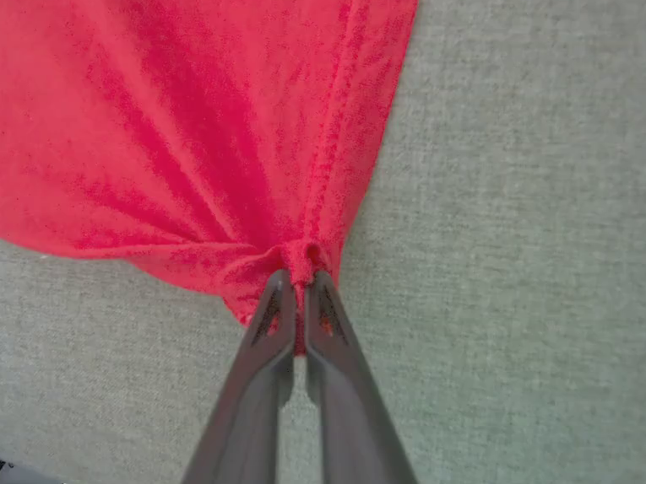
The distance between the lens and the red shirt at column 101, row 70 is 12 centimetres.
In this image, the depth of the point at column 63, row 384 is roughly 14 centimetres.
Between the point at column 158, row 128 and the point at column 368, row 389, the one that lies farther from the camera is the point at column 158, row 128.
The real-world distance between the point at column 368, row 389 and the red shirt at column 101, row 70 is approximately 11 centimetres.
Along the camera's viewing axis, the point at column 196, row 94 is 11 centimetres out.
